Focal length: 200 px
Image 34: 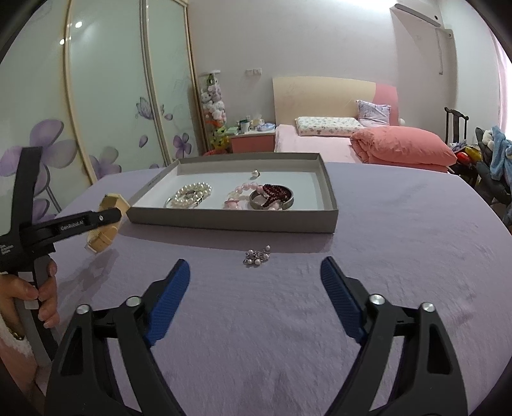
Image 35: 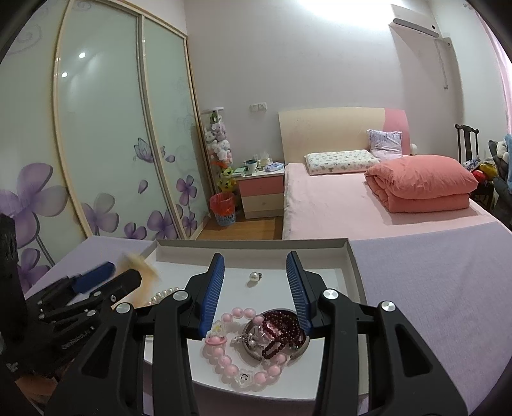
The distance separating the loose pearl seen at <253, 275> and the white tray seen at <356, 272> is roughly 13.2 cm.
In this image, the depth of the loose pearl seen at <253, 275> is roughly 25.2 cm.
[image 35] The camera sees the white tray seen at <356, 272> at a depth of 19.7 cm.
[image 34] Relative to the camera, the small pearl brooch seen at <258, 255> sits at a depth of 21.4 cm.
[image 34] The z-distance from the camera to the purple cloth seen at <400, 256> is 18.2 cm.
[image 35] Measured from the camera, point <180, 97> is 166.0 cm away.
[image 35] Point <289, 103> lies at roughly 182.9 cm from the camera.
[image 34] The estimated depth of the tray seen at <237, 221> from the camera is 24.3 cm.
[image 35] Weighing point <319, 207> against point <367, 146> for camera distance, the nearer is point <319, 207>.
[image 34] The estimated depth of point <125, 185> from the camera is 44.5 cm.
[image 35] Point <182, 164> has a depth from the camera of 171.9 cm.
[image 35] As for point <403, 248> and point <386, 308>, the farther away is point <403, 248>.
